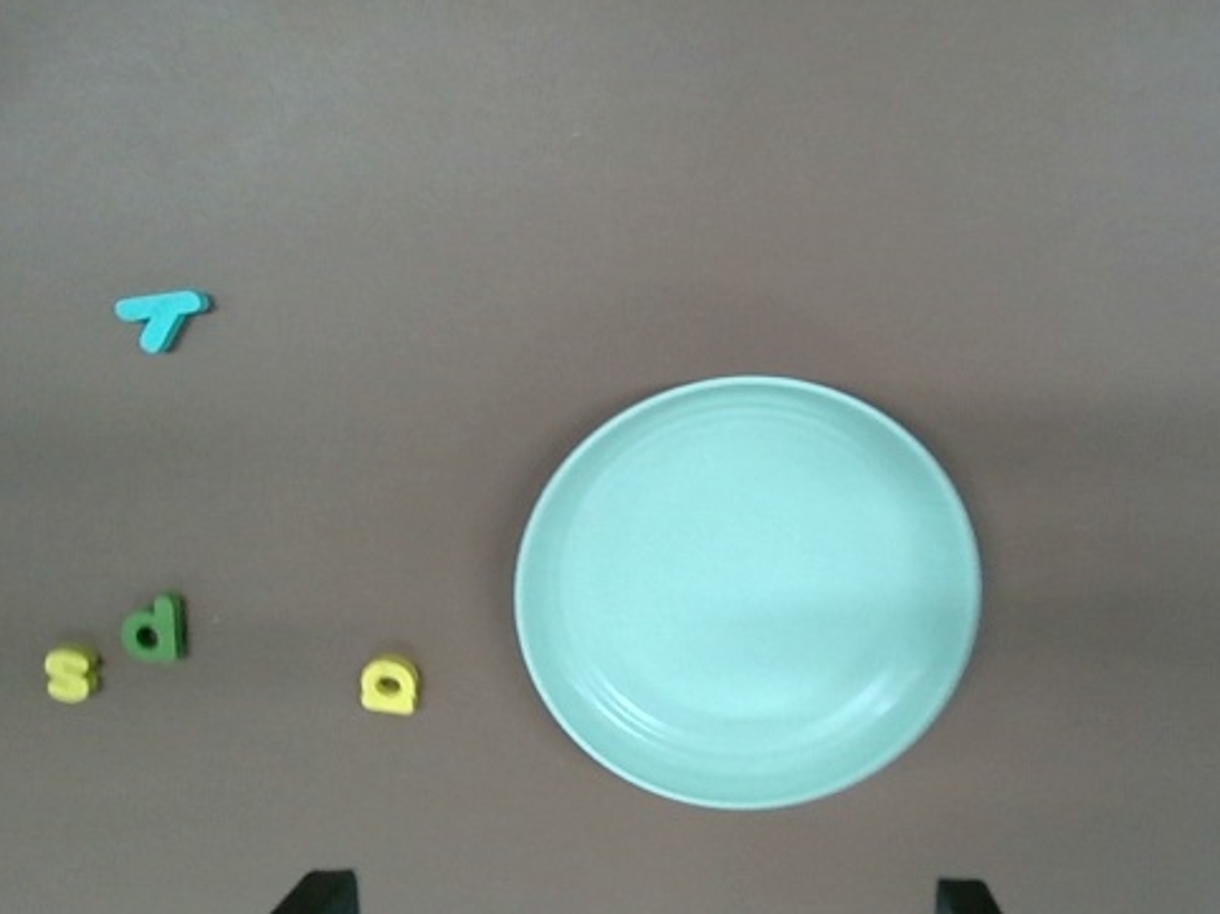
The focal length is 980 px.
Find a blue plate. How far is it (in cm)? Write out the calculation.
Location: (750, 578)
Opposite edges: (517, 592), (980, 592)
Span in pixels = 980 - 517 = 463 px
True span ≈ 19.8 cm
Depth = focal length × true span / span in pixels = 980 × 19.8 / 463 = 41.9 cm
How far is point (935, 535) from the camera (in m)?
0.422
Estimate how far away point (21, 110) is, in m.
0.380
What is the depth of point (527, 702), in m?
0.461
